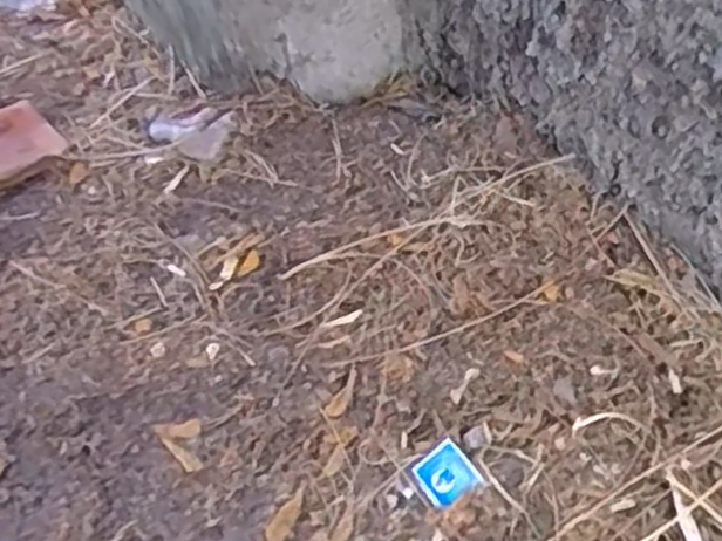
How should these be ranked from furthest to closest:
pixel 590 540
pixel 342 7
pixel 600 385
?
1. pixel 342 7
2. pixel 600 385
3. pixel 590 540

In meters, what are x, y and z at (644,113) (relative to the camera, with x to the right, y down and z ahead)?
(0.356, -0.198, 1.026)

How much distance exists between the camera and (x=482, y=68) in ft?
4.139

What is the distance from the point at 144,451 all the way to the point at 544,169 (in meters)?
0.621

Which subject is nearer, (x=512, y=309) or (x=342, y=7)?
(x=512, y=309)

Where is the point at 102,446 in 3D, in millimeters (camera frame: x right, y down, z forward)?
(-291, 201, 1062)

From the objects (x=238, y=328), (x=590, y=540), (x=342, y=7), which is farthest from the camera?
(x=342, y=7)

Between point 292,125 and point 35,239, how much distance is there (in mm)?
401

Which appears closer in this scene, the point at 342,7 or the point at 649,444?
the point at 649,444

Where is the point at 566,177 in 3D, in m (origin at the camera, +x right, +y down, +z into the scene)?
(0.290, -0.131, 1.167)

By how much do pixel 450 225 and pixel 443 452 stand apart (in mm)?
324

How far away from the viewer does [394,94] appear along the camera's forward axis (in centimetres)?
136.6

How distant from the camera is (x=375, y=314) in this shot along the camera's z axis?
3.602 ft

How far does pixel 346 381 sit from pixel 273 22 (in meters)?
0.559

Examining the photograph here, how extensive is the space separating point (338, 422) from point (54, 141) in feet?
2.450

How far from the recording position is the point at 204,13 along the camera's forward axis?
4.583ft

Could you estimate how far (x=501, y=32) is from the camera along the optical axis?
1176 millimetres

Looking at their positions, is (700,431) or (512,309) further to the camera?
(512,309)

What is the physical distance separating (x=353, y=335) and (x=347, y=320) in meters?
0.024

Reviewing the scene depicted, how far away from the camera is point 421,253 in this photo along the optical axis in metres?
1.135

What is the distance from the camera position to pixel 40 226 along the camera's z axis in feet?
4.392

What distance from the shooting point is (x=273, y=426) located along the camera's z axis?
3.409 feet

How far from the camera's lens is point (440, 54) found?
1351 millimetres
